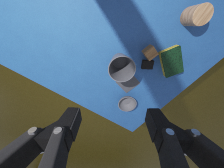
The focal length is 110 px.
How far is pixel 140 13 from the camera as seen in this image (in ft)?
1.111

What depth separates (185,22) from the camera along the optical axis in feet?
1.076

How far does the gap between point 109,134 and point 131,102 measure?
1297 millimetres

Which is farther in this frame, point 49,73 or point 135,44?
point 49,73

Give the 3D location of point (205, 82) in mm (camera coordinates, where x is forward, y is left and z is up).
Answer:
(1210, -1057, 19)

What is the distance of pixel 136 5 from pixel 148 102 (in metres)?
0.386

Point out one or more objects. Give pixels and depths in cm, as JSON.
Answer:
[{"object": "sponge", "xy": [171, 60], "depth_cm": 38.7}, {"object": "tile", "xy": [129, 84], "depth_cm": 45.6}, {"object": "cylinder", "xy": [197, 14], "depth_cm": 29.1}, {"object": "cup", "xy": [121, 68], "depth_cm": 41.4}, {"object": "bowl", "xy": [127, 103], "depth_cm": 50.4}, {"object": "block", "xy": [149, 52], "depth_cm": 36.0}]

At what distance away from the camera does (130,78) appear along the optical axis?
34.1cm

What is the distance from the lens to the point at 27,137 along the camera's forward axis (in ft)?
0.198

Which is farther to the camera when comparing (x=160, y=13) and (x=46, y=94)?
(x=46, y=94)

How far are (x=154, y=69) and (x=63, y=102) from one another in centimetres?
119.9

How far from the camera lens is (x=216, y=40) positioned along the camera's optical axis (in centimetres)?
38.0

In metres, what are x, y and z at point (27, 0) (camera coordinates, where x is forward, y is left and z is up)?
(0.318, 0.250, 0.246)

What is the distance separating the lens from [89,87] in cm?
46.2

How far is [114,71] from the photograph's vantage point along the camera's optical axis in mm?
386

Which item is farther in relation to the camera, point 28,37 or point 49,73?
point 49,73

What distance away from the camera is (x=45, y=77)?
0.436 metres

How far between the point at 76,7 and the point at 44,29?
0.423 ft
